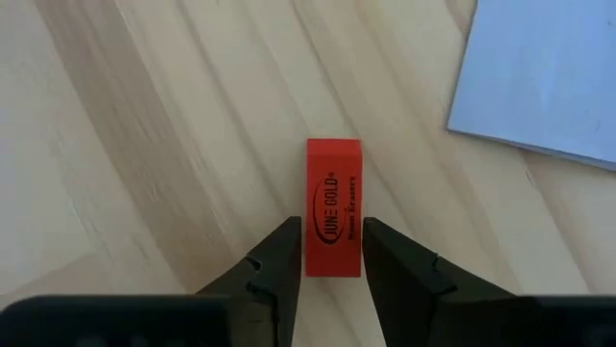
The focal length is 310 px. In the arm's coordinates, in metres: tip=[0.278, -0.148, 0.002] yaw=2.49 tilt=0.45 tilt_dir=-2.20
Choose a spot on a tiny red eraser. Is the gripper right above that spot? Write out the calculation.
Tiny red eraser: at (334, 193)
Spot straight below the gripper: (335, 228)
Gap right in the picture ≈ 0.000 m
Gap up in the picture ≈ 0.014 m
Picture right, in the arm's axes = (cos(yaw), sin(yaw)) = (cos(2.49), sin(2.49)) = (-0.795, 0.606)
Picture up, in the arm's axes = (-sin(yaw), cos(yaw)) = (-0.606, -0.795)
Move = gap right × picture right + gap up × picture up = 0.000 × (-0.795, 0.606) + 0.014 × (-0.606, -0.795) = (-0.008, -0.011) m
Target = tip + move = (0.278, -0.148) + (-0.008, -0.011) = (0.270, -0.159) m
Distance to move = √((-0.008)² + (-0.011)²) = 0.014 m
Lined up (within 0.02 m)? 0.014 < 0.02, so yes
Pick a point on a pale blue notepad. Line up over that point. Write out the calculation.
Pale blue notepad: at (549, 77)
Spot straight below the gripper: (335, 228)
Gap right in the picture ≈ 0.089 m
Gap up in the picture ≈ 0.062 m
Picture right, in the arm's axes = (cos(yaw), sin(yaw)) = (cos(2.49), sin(2.49)) = (-0.795, 0.606)
Picture up, in the arm's axes = (-sin(yaw), cos(yaw)) = (-0.606, -0.795)
Move = gap right × picture right + gap up × picture up = 0.089 × (-0.795, 0.606) + 0.062 × (-0.606, -0.795) = (-0.108, 0.005) m
Target = tip + move = (0.278, -0.148) + (-0.108, 0.005) = (0.170, -0.143) m
Distance to move = √((-0.108)² + 0.005²) = 0.108 m
Lined up to begin with (within 0.02 m)? 0.108 ≥ 0.02, so no
